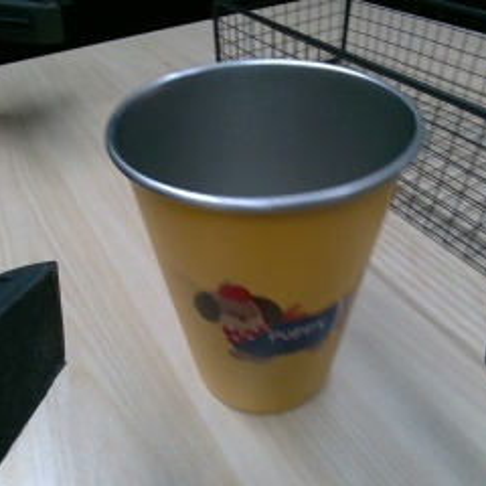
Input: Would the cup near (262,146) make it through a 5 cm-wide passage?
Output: No
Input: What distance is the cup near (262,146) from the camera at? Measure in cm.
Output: In this image, the depth of the cup near (262,146) is roughly 16.9 cm.
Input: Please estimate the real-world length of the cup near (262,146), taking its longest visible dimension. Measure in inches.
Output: Based on the photo, the length of the cup near (262,146) is estimated at 4.0 in.
